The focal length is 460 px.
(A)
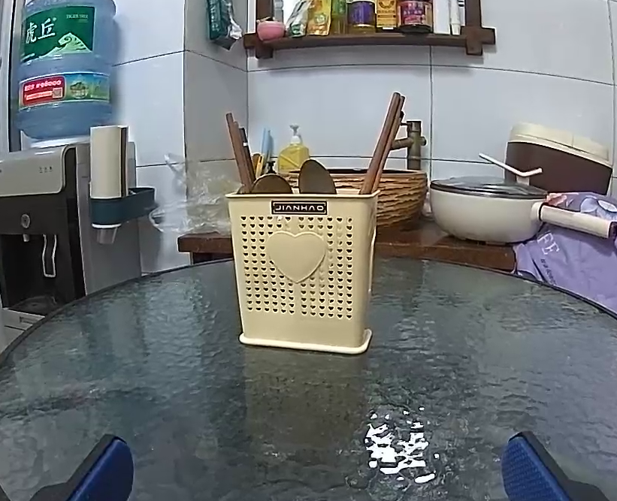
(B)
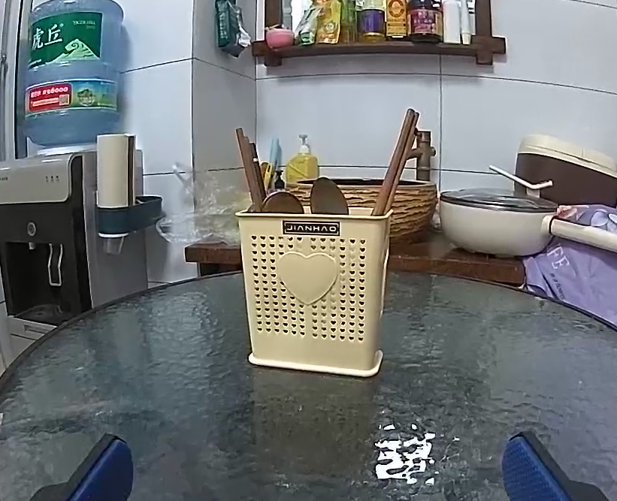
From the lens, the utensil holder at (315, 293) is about 43.6 cm away.
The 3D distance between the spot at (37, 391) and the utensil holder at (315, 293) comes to 30.3 cm.
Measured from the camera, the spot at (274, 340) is 46.3 cm away.
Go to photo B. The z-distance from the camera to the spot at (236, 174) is 134.8 cm.
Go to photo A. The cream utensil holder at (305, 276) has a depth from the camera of 44.7 cm.
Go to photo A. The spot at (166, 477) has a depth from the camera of 26.7 cm.
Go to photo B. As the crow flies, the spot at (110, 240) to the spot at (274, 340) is 71.0 cm.
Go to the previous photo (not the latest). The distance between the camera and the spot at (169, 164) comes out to 116.1 cm.
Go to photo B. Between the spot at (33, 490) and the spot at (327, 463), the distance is 21.8 cm.
